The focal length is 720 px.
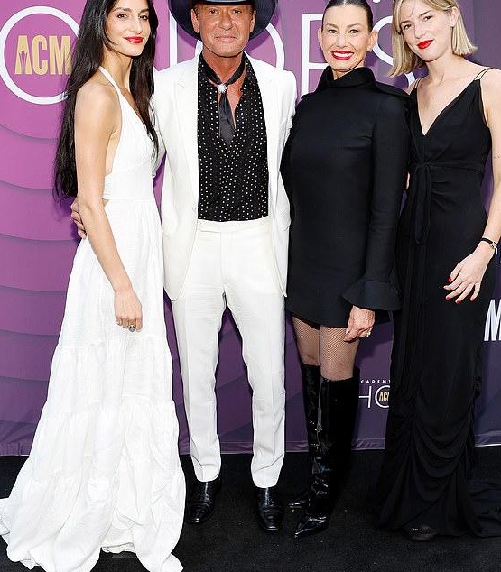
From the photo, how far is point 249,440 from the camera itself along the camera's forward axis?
3493 mm

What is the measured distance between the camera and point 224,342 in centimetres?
340

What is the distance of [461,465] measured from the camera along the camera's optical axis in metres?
2.61

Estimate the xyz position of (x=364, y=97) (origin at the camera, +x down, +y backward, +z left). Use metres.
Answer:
(-0.62, -2.35, -0.37)

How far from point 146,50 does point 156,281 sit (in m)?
0.79

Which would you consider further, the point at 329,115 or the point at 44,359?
the point at 44,359

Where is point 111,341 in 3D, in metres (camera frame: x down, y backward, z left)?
(0.18, -2.39, 0.46)

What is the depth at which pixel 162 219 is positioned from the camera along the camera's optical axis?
8.44 ft

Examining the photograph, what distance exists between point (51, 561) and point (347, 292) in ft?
4.42

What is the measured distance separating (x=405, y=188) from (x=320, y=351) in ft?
2.16

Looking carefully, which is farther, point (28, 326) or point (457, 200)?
point (28, 326)

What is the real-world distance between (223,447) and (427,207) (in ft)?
5.44

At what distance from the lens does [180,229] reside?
8.21 ft

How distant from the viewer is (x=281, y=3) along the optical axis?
3080 millimetres

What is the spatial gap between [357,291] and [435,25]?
0.92 metres

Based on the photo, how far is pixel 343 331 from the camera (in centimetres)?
251

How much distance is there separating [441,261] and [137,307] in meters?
1.03

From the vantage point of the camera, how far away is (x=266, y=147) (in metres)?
2.51

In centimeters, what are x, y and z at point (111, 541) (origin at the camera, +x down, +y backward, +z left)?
(89, -252, 48)

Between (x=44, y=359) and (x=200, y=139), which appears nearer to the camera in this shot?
(x=200, y=139)

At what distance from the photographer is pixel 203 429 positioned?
109 inches
